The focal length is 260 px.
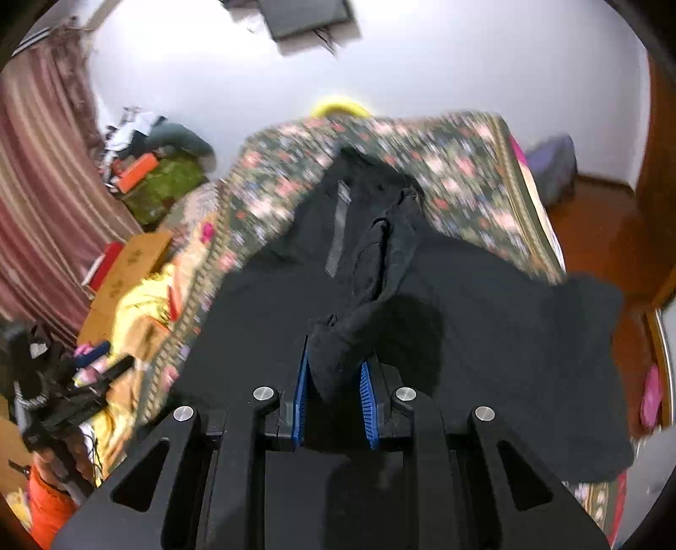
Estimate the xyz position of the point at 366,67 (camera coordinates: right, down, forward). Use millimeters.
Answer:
(176, -1036, 953)

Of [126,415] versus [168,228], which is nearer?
[126,415]

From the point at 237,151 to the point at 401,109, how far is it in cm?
103.6

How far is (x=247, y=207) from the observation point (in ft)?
1.80

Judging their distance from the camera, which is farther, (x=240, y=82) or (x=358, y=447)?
(x=240, y=82)

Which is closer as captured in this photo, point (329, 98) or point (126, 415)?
point (126, 415)

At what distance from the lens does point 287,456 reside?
0.19 metres

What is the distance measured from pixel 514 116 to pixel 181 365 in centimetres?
168.8

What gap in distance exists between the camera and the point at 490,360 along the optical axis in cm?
18.3

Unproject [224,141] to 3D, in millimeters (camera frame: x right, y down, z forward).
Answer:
(-685, -890, 1420)

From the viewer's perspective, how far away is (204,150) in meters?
1.43

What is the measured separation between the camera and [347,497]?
5.62 inches

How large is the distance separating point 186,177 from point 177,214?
625 millimetres

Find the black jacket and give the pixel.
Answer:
[372,271]

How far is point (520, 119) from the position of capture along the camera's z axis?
2.999 ft

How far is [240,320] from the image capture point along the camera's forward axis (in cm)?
35.0

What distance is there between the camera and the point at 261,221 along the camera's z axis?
531mm

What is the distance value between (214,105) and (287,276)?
1496 mm
